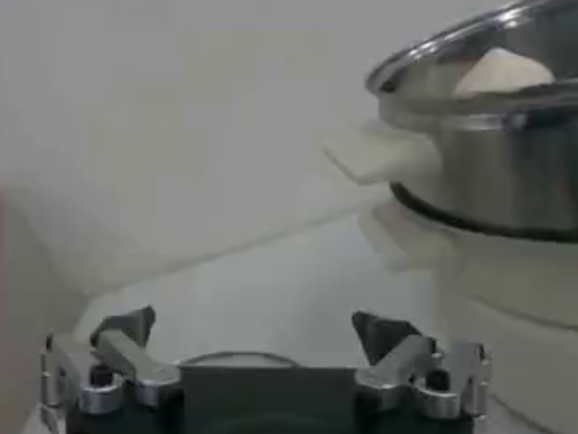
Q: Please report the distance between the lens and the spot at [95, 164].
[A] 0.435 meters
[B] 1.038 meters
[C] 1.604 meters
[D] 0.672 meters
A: [D]
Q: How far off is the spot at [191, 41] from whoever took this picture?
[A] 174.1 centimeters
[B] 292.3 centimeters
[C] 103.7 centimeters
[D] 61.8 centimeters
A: [D]
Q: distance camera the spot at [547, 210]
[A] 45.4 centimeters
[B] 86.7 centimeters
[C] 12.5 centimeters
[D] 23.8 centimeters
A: [D]
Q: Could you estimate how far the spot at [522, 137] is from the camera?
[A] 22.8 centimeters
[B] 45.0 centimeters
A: [A]
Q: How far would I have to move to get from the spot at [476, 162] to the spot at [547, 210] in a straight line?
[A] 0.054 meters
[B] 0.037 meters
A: [B]
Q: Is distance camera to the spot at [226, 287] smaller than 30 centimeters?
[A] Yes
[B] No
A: [B]
